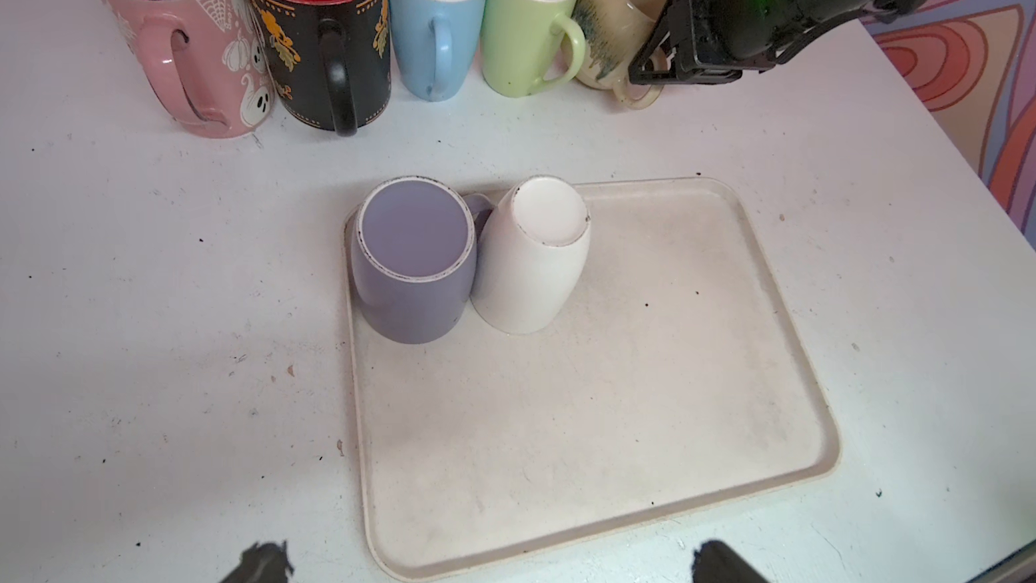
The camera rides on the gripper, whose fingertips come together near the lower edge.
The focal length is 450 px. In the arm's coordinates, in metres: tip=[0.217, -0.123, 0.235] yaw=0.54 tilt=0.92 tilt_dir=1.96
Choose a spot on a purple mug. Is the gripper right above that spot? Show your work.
Purple mug: at (415, 228)
Where the gripper would land: (425, 552)
Error right in the image ≈ -0.021 m
Error up in the image ≈ 0.175 m
Image right, in the arm's axes = (cos(yaw), sin(yaw)) = (cos(0.54), sin(0.54)) = (0.858, 0.514)
Image up, in the arm's axes = (-sin(yaw), cos(yaw)) = (-0.514, 0.858)
Move = error right * image right + error up * image up = -0.021 * (0.858, 0.514) + 0.175 * (-0.514, 0.858) = (-0.108, 0.139) m
Goal = tip + move = (0.217, -0.123) + (-0.108, 0.139) = (0.109, 0.016) m
Distance to move = sqrt((-0.108)^2 + 0.139^2) = 0.176 m
Lined up (within 0.02 m)? 0.176 >= 0.02, so no
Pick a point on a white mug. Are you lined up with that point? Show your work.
White mug: at (534, 242)
Where the gripper would land: (425, 552)
Error right in the image ≈ 0.051 m
Error up in the image ≈ 0.162 m
Image right, in the arm's axes = (cos(yaw), sin(yaw)) = (cos(0.54), sin(0.54)) = (0.858, 0.514)
Image up, in the arm's axes = (-sin(yaw), cos(yaw)) = (-0.514, 0.858)
Move = error right * image right + error up * image up = 0.051 * (0.858, 0.514) + 0.162 * (-0.514, 0.858) = (-0.040, 0.165) m
Goal = tip + move = (0.217, -0.123) + (-0.040, 0.165) = (0.177, 0.042) m
Distance to move = sqrt((-0.040)^2 + 0.165^2) = 0.170 m
Lined up (within 0.02 m)? 0.170 >= 0.02, so no
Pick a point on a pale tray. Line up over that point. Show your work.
Pale tray: at (650, 411)
Where the gripper would land: (425, 552)
Error right in the image ≈ 0.172 m
Error up in the image ≈ 0.093 m
Image right, in the arm's axes = (cos(yaw), sin(yaw)) = (cos(0.54), sin(0.54)) = (0.858, 0.514)
Image up, in the arm's axes = (-sin(yaw), cos(yaw)) = (-0.514, 0.858)
Move = error right * image right + error up * image up = 0.172 * (0.858, 0.514) + 0.093 * (-0.514, 0.858) = (0.100, 0.168) m
Goal = tip + move = (0.217, -0.123) + (0.100, 0.168) = (0.317, 0.045) m
Distance to move = sqrt(0.100^2 + 0.168^2) = 0.196 m
Lined up to begin with (within 0.02 m)? 0.196 >= 0.02, so no
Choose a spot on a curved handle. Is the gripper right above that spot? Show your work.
Curved handle: at (441, 28)
Where the gripper would land: (425, 552)
Error right in the image ≈ -0.011 m (as if seen from straight overhead; perspective puts the point's pixel right of the landing spot)
Error up in the image ≈ 0.337 m
Image right, in the arm's axes = (cos(yaw), sin(yaw)) = (cos(0.54), sin(0.54)) = (0.858, 0.514)
Image up, in the arm's axes = (-sin(yaw), cos(yaw)) = (-0.514, 0.858)
Move = error right * image right + error up * image up = -0.011 * (0.858, 0.514) + 0.337 * (-0.514, 0.858) = (-0.183, 0.283) m
Goal = tip + move = (0.217, -0.123) + (-0.183, 0.283) = (0.034, 0.160) m
Distance to move = sqrt((-0.183)^2 + 0.283^2) = 0.337 m
Lined up (within 0.02 m)? 0.337 >= 0.02, so no
